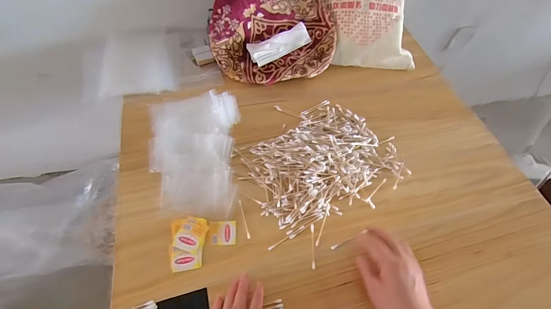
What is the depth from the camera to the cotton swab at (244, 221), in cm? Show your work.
Edges: (239, 199), (249, 239)
Physical span across the line of sight ≈ 7.0 cm
Span in pixels = √((249 − 239)² + (239 − 199)²) = 41 px
Focal length ≈ 290 px
Depth = focal length × physical span ÷ span in pixels = 290 × 7.0 ÷ 41 = 49.5 cm
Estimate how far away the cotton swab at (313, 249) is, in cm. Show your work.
Edges: (312, 224), (313, 269)
Physical span across the line of sight ≈ 7.5 cm
Span in pixels = √((313 − 312)² + (269 − 224)²) = 45 px
Depth = focal length × physical span ÷ span in pixels = 290 × 7.5 ÷ 45 = 48.3 cm
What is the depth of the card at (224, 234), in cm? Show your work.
Edges: (209, 233), (236, 233)
Physical span across the line of sight ≈ 4.5 cm
Span in pixels = 236 − 209 = 27 px
Depth = focal length × physical span ÷ span in pixels = 290 × 4.5 ÷ 27 = 48.3 cm
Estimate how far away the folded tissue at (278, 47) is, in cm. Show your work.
Edges: (250, 56), (307, 31)
Physical span across the line of sight ≈ 14.4 cm
Span in pixels = √((307 − 250)² + (56 − 31)²) = 62 px
Depth = focal length × physical span ÷ span in pixels = 290 × 14.4 ÷ 62 = 67.4 cm
